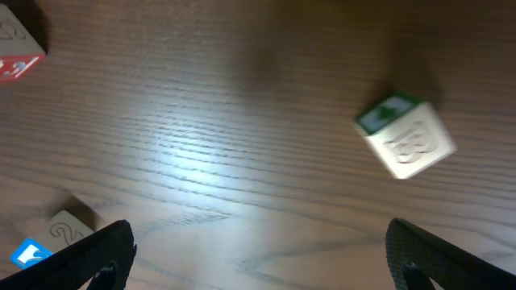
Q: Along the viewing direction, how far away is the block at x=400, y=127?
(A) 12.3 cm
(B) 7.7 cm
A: A
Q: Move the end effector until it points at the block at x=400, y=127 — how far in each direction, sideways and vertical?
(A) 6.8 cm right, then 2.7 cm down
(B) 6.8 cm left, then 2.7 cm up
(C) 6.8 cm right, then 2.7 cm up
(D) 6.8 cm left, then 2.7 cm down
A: C
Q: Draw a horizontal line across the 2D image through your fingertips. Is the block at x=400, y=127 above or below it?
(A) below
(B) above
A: B
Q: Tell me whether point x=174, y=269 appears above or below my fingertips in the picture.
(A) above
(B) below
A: B
